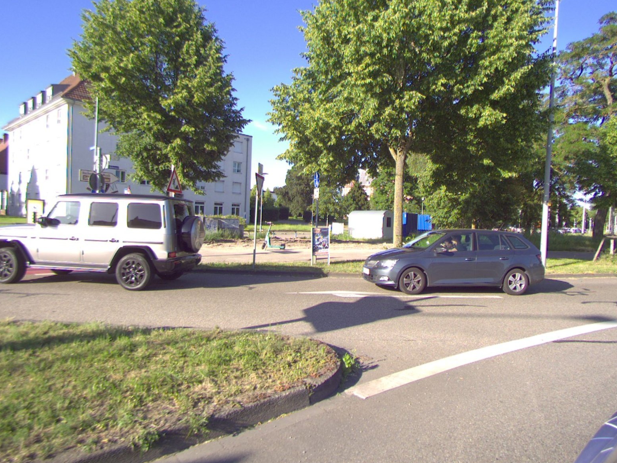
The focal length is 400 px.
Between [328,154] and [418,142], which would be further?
[418,142]

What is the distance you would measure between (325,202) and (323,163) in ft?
119

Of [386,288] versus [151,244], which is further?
[386,288]

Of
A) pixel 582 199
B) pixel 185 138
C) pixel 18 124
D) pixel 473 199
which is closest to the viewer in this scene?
pixel 185 138

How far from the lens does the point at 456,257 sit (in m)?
8.82

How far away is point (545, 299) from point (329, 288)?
4480 millimetres

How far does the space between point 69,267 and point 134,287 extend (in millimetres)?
1435

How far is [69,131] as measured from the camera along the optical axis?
38.0 m

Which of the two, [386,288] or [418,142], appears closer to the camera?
[386,288]

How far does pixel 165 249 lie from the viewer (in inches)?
314

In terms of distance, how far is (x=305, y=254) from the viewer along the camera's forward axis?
16.1 metres

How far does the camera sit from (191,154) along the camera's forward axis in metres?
18.5

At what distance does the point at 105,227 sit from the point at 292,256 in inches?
323

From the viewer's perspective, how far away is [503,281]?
29.3 ft

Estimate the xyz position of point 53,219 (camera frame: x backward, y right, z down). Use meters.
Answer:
(-8.29, -5.42, -0.23)

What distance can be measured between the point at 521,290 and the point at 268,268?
6289 millimetres

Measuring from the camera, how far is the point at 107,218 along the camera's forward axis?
8.33 metres

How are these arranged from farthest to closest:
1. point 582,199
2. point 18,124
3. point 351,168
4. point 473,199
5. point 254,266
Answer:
point 18,124 > point 582,199 > point 473,199 > point 351,168 > point 254,266

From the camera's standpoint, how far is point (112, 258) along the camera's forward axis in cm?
807

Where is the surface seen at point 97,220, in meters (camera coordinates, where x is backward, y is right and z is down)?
(-8.43, -4.56, -0.23)

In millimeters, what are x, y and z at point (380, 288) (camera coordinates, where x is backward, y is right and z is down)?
(-9121, 1659, 1261)

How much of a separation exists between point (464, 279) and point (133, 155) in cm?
1621

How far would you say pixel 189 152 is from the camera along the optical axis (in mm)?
18464
